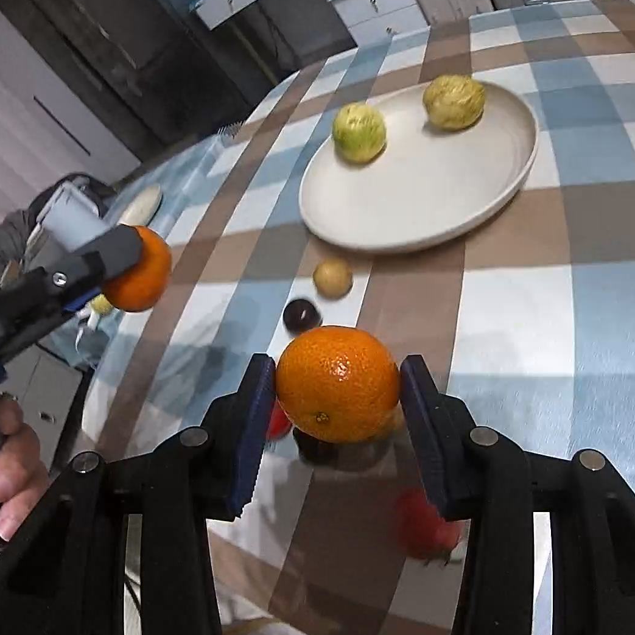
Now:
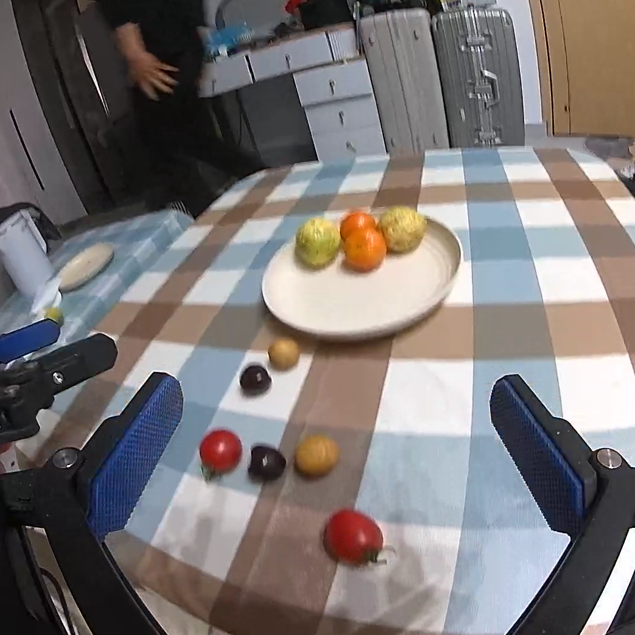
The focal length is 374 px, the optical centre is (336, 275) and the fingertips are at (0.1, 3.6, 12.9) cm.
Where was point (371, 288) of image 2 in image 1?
[428, 180]
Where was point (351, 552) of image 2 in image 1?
[419, 545]
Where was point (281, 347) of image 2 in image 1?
[325, 271]
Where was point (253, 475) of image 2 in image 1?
[307, 442]
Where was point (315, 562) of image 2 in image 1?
[379, 551]
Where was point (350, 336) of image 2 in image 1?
[412, 246]
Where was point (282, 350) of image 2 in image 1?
[327, 276]
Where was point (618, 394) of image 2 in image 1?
out of view
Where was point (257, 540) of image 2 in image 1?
[313, 524]
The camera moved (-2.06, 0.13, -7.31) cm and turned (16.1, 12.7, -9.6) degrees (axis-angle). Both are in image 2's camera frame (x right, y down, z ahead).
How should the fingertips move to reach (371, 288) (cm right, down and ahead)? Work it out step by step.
In image 1: (428, 180)
Lens distortion: too large to triangulate
Estimated depth ≈ 37.4 cm
Right of the camera = (x - centre x) * depth / focal length = (371 - 336) * 37.4 / 374 = 3.5 cm
Down from the camera = (y - centre y) * depth / focal length = (288 - 275) * 37.4 / 374 = 1.3 cm
From the fingertips = (right, down, depth) - fingertips = (3.5, 1.3, 37.4) - (0.1, 3.6, 12.9) = (3.4, -2.3, 24.5) cm
If I closed now, would that point be between the fingertips? no
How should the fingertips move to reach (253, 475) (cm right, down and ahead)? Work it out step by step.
In image 1: (307, 442)
Lens distortion: too large to triangulate
Estimated depth ≈ 22.5 cm
Right of the camera ≈ -5.7 cm
Down from the camera ≈ 13.7 cm
From the fingertips = (right, down, depth) - fingertips = (-5.7, 13.7, 22.5) - (0.1, 3.6, 12.9) = (-5.8, 10.1, 9.6) cm
If I closed now, would that point be between the fingertips? no
